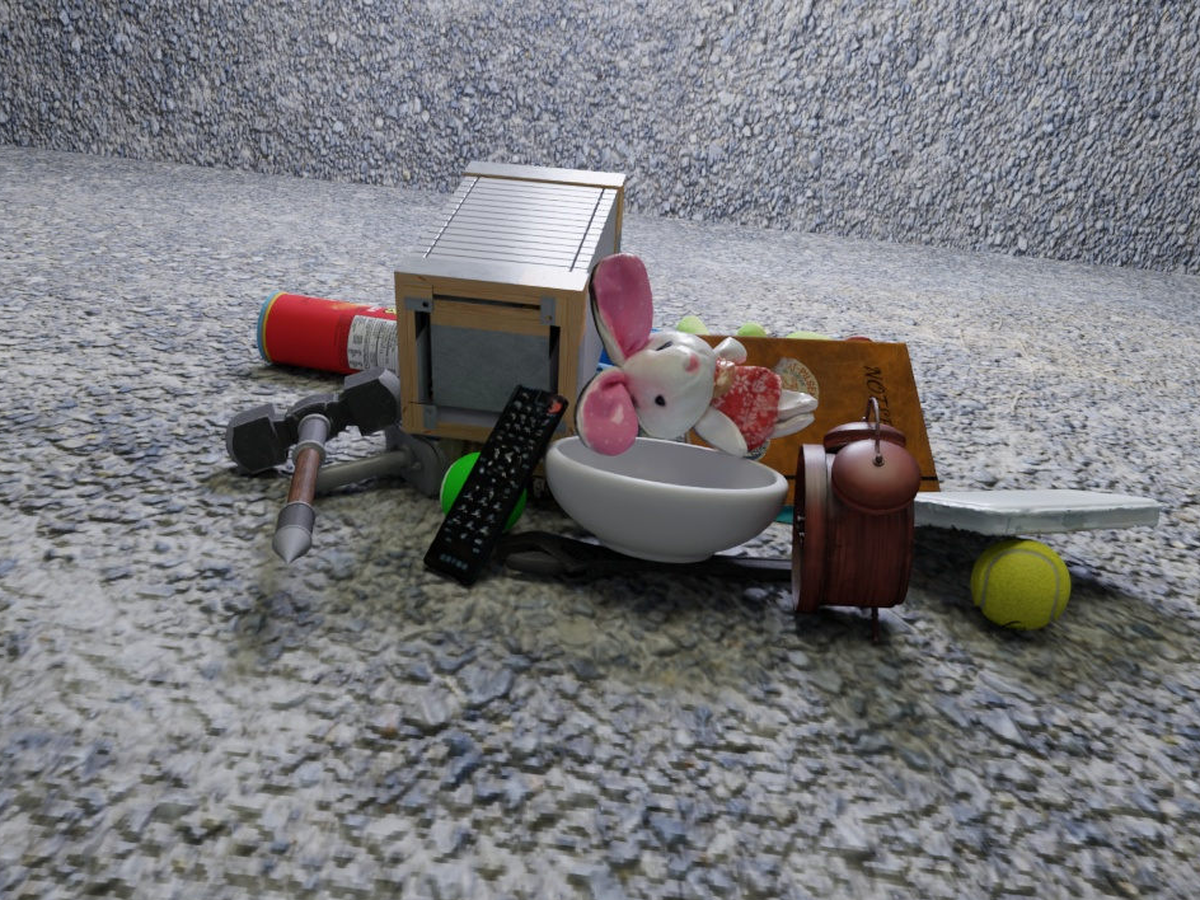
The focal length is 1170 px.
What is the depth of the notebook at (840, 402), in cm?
102.6
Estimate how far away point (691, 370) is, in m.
0.829
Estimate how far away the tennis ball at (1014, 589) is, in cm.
82.3
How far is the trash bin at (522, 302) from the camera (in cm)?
99.6
